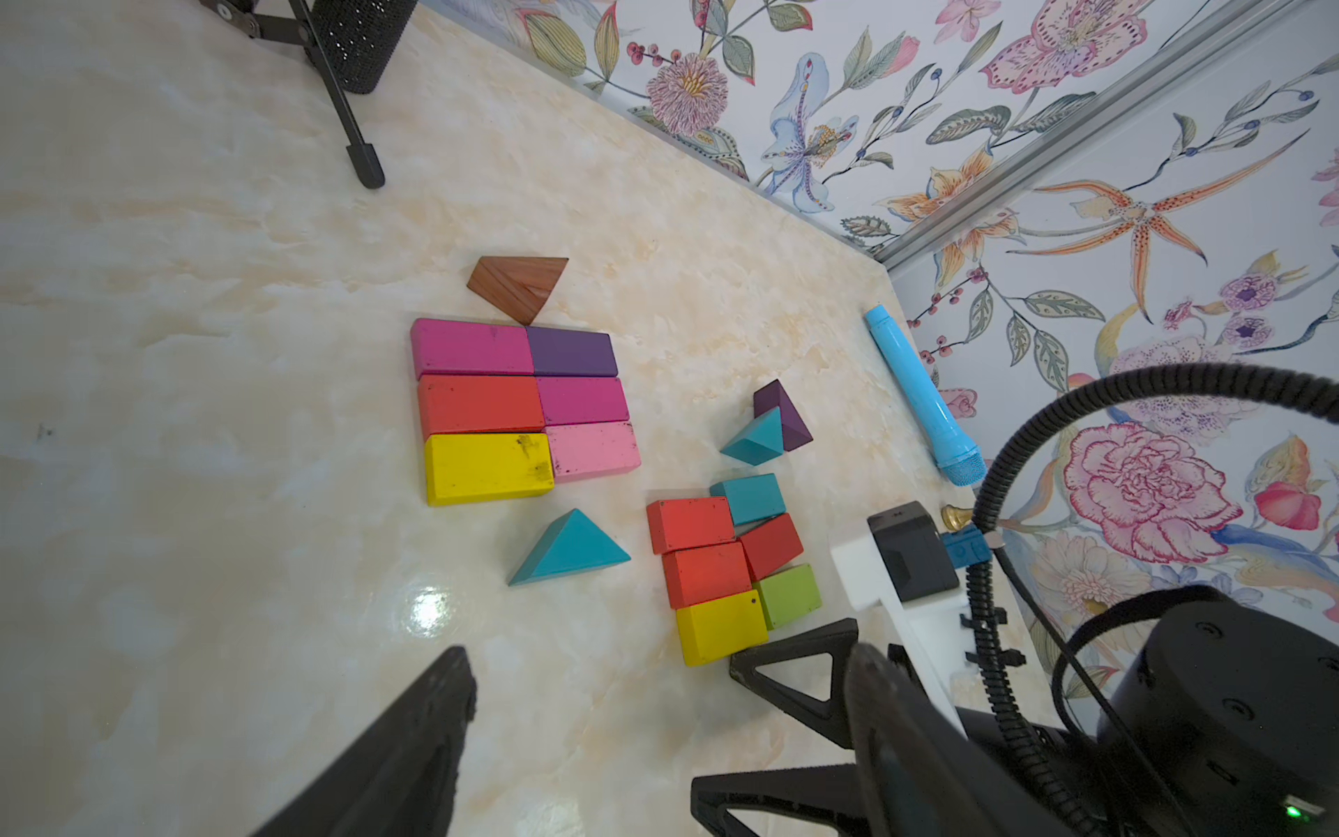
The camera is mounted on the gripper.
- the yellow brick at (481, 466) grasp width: 3 centimeters
